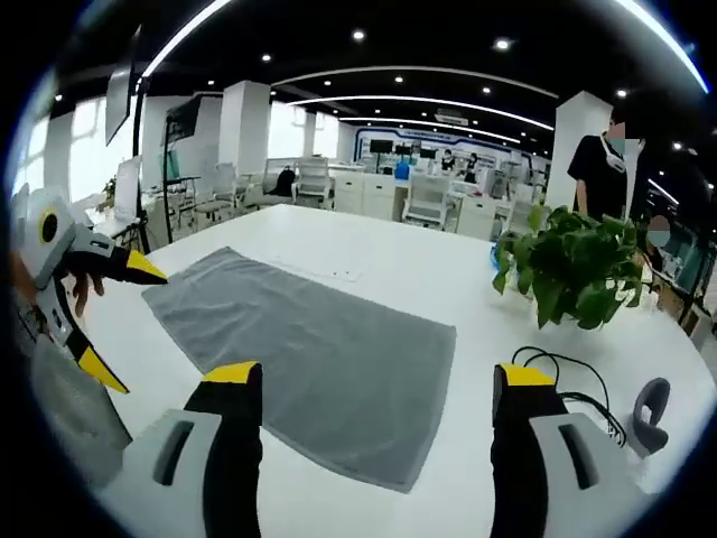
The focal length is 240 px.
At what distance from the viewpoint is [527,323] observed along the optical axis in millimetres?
478

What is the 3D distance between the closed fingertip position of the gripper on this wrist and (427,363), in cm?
28.2

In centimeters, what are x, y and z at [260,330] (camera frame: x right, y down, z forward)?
(-20.9, 12.7, 39.7)

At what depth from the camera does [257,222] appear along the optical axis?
98.1 centimetres

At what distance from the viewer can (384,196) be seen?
9.079 ft

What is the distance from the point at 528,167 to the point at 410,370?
6932mm

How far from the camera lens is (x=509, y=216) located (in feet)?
7.477

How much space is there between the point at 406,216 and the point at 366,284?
2.252 meters

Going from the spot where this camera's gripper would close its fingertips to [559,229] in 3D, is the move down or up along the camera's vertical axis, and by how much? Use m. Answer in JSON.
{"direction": "up", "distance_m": 0.122}

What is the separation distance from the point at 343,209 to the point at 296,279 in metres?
2.548

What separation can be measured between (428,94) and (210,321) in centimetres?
565.2

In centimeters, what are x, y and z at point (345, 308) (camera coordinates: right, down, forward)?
(-5.6, 9.8, 49.4)

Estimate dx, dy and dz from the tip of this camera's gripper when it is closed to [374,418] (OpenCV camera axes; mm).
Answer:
(-8, 156, 143)

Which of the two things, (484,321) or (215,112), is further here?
(215,112)

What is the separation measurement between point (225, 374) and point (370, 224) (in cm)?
101.6

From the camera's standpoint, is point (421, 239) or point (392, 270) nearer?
point (392, 270)

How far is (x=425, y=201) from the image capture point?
2.632 m

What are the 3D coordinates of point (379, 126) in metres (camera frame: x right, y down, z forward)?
(0.195, -3.708, 5.717)

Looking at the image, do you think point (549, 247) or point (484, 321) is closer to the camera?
point (549, 247)

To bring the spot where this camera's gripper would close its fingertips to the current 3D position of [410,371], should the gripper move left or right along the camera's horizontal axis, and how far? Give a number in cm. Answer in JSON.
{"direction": "right", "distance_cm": 5.1}

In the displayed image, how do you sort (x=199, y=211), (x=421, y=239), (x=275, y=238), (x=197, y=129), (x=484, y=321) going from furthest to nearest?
(x=197, y=129) → (x=199, y=211) → (x=421, y=239) → (x=275, y=238) → (x=484, y=321)

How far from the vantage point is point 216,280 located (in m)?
0.520

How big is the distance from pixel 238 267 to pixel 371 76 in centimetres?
487.3

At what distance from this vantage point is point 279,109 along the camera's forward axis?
4.779 m

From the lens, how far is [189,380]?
256mm

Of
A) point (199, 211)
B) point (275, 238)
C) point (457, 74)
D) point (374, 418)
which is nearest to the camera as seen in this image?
point (374, 418)

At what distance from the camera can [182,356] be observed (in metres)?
0.290
